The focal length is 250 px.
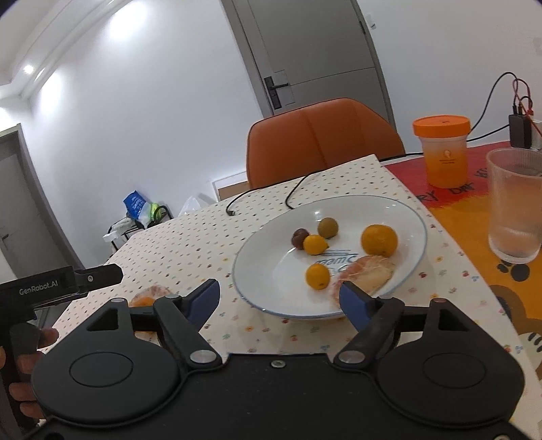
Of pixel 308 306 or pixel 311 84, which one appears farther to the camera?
pixel 311 84

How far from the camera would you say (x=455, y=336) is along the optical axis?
0.184 feet

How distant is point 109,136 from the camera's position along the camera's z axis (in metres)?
1.699

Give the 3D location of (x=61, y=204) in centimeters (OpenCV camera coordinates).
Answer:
(-239.3, -21.4, 201.9)

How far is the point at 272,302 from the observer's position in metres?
0.231

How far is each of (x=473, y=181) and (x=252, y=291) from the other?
1.288 feet

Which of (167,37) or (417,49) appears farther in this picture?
(167,37)

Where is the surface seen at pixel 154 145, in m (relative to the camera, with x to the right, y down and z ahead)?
(-0.969, -0.617, 1.741)

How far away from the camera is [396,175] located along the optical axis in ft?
1.460

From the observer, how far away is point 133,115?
1.627 meters

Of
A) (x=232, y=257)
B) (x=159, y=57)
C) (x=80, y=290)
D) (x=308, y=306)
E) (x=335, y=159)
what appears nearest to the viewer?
(x=80, y=290)

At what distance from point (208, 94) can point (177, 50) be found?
44.4 cm

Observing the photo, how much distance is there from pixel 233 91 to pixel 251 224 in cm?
145.5

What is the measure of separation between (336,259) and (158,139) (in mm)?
1882

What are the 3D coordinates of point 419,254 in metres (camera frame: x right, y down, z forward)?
(0.121, 0.026, 0.193)

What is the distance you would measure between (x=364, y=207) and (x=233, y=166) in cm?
160.6

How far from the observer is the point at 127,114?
1618 mm

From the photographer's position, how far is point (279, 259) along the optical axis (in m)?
0.309

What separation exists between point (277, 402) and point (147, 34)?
7.198 feet

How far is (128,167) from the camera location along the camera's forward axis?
182.7 centimetres

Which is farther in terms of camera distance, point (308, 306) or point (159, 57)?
point (159, 57)

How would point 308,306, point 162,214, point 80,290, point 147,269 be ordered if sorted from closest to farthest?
1. point 80,290
2. point 308,306
3. point 147,269
4. point 162,214

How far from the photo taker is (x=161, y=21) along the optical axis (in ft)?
4.185
